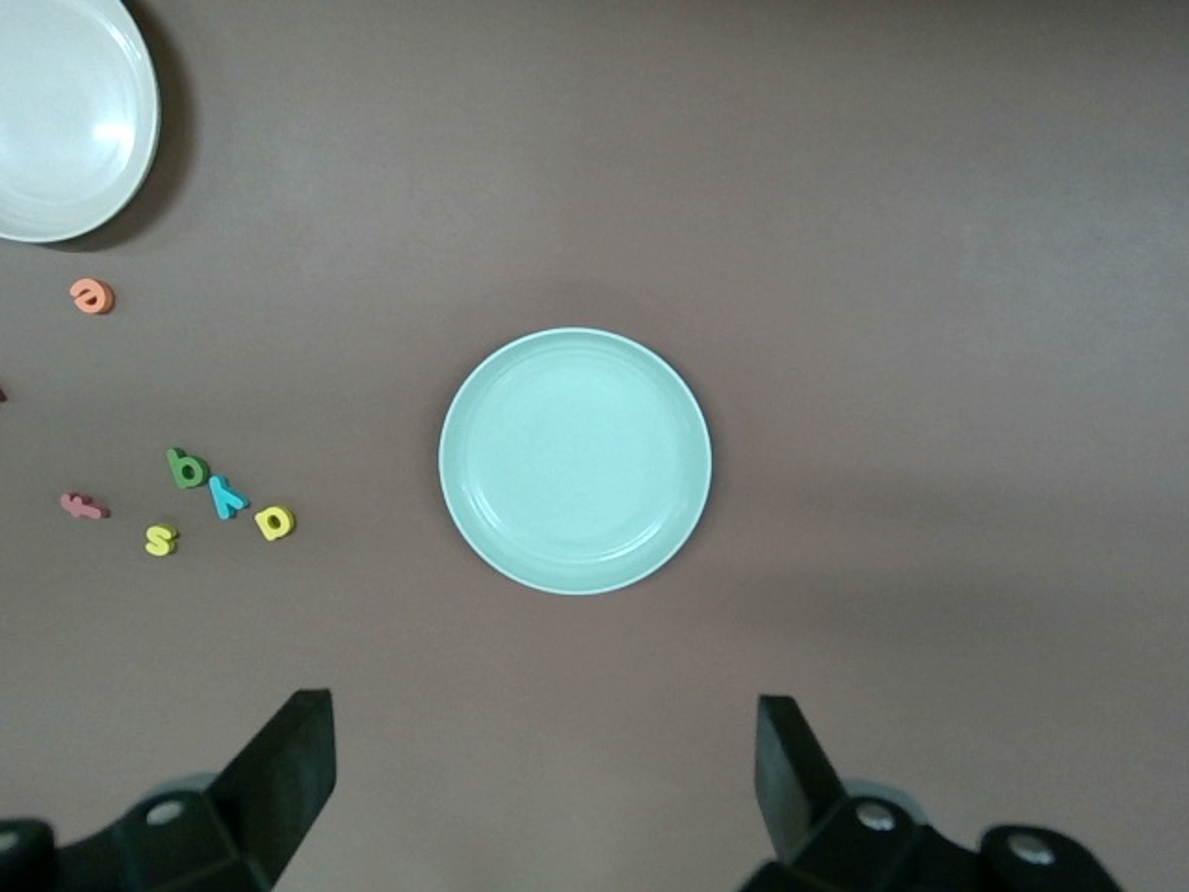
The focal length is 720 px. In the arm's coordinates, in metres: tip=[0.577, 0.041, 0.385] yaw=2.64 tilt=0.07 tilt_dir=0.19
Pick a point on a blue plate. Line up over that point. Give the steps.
Blue plate: at (576, 441)
Going straight down, the gripper lands at: (609, 445)
Error right in the image ≈ -0.023 m
Error up in the image ≈ 0.003 m
Image right, in the arm's axes = (cos(yaw), sin(yaw)) = (cos(2.64), sin(2.64)) = (-0.877, 0.481)
Image up, in the arm's axes = (-sin(yaw), cos(yaw)) = (-0.481, -0.877)
Move = error right × image right + error up × image up = -0.023 × (-0.877, 0.481) + 0.003 × (-0.481, -0.877) = (0.019, -0.014) m
Goal = tip + move = (0.577, 0.041) + (0.019, -0.014) = (0.596, 0.027) m
Distance to move = √(0.019² + (-0.014)²) = 0.024 m
Already lined up (within 0.02 m)? 0.024 ≥ 0.02, so no
